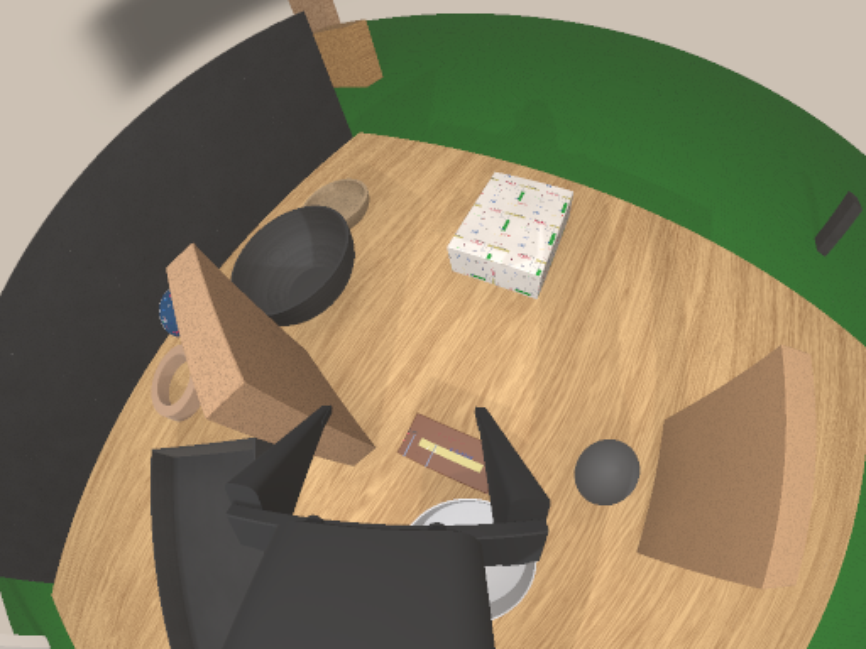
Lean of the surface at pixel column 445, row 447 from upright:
90°
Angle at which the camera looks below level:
60°
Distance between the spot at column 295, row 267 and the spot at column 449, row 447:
0.31 metres
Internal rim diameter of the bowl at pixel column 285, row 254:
0.15 metres
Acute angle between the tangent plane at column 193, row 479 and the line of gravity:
90°
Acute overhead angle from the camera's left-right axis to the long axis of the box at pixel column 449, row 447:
26°
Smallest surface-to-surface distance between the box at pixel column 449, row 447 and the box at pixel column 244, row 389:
0.03 metres
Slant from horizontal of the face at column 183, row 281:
0°
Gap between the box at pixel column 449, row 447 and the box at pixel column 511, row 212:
0.16 metres
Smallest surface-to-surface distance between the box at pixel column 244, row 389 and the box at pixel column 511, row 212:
0.19 metres
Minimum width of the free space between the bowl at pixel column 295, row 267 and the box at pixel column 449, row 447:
0.15 metres
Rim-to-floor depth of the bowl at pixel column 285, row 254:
0.07 metres
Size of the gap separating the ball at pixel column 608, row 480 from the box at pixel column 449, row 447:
0.06 metres
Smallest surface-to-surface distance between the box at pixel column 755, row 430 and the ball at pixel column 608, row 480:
0.03 metres
